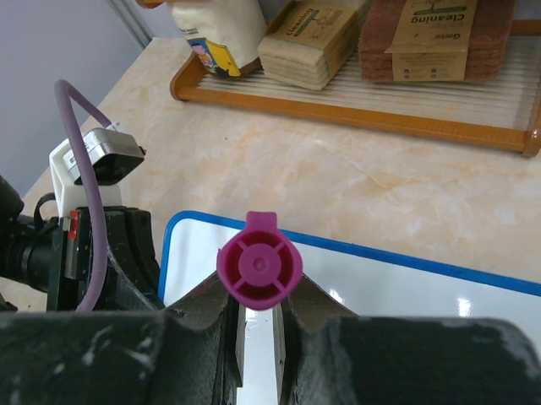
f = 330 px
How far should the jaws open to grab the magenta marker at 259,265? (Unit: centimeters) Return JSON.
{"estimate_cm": 1.7}
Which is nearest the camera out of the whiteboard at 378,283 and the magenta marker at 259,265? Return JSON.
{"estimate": "magenta marker"}
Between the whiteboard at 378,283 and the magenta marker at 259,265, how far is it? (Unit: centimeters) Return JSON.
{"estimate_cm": 13.1}
